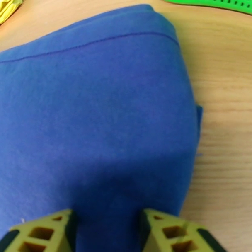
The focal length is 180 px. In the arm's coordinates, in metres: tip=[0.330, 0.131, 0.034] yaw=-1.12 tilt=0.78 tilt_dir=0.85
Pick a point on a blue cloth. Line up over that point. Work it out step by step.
Blue cloth: pixel (74, 124)
Going straight down, the gripper lands at: (116, 214)
Gap right in the image ~ -0.025 m
Gap up in the image ~ 0.056 m
Image right, in the arm's axes = (cos(yaw), sin(yaw)) = (cos(-1.12), sin(-1.12)) = (0.436, -0.900)
Image up, in the arm's axes = (-sin(yaw), cos(yaw)) = (0.900, 0.436)
Move = gap right * image right + gap up * image up = -0.025 * (0.436, -0.900) + 0.056 * (0.900, 0.436) = (0.040, 0.047) m
Target = tip + move = (0.330, 0.131) + (0.040, 0.047) = (0.370, 0.178) m
Distance to move = sqrt(0.040**2 + 0.047**2) = 0.062 m
Lined up already (within 0.02 m)? 0.062 >= 0.02, so no
